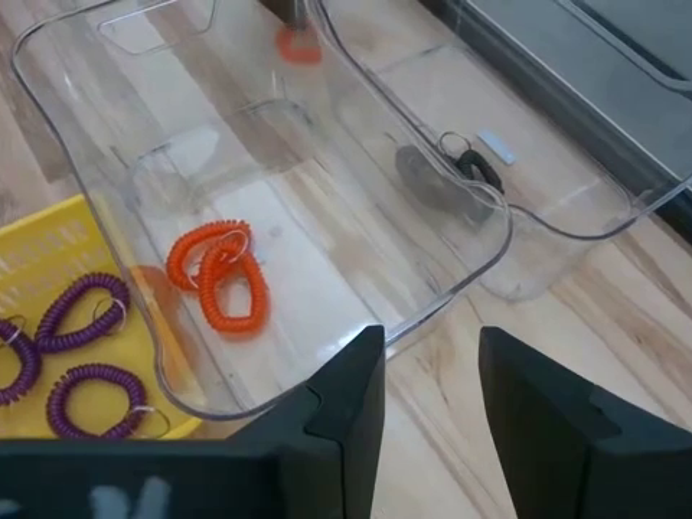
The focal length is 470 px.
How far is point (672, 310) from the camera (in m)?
0.319
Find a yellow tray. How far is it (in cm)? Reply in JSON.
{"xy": [0, 278], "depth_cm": 26.6}
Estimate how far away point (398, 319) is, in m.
0.304
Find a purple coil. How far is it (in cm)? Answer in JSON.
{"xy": [90, 372], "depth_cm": 26.7}
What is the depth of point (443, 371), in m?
0.290
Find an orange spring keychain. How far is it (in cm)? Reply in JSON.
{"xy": [231, 228], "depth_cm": 31.5}
